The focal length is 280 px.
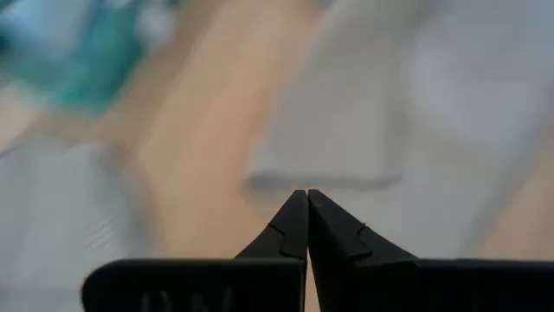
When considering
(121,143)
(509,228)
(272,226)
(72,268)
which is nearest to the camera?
(272,226)

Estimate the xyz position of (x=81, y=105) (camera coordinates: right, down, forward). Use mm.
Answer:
(-205, -55, 287)

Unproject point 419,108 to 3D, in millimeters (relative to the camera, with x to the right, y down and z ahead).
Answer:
(136, -48, 271)

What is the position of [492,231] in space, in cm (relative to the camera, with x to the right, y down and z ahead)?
(18.4, 6.3, 23.9)

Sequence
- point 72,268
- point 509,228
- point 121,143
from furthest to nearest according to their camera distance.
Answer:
point 121,143
point 72,268
point 509,228

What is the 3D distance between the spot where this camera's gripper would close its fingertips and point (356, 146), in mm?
176

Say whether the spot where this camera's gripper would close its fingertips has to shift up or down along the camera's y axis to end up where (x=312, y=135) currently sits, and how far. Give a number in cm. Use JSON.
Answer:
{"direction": "up", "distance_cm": 4.2}

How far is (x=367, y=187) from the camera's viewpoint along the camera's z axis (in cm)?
26.0

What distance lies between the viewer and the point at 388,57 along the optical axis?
28.7 centimetres

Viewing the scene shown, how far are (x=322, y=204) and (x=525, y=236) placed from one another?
0.246 meters

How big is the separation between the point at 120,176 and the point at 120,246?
0.070 m

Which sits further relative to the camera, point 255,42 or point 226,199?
point 255,42

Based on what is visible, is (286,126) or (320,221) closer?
(320,221)

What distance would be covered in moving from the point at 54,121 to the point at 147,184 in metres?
0.146

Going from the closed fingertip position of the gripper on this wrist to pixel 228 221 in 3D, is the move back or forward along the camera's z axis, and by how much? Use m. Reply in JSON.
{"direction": "forward", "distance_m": 0.160}

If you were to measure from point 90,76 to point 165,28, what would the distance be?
10.1 centimetres

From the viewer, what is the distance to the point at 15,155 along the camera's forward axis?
12.04 inches

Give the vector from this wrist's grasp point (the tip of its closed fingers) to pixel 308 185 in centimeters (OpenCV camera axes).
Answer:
(1.7, 0.7, 15.8)

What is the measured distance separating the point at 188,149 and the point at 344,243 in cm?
25.3

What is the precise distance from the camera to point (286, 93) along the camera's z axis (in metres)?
0.292

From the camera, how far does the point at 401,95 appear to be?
0.276m

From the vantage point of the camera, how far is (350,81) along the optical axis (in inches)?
11.26

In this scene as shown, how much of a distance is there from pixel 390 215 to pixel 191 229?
18.8 centimetres

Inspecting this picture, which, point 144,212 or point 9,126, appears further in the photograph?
point 9,126

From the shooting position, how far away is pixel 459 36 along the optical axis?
0.282 m

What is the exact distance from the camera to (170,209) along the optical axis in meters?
0.280

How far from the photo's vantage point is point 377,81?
0.927 ft
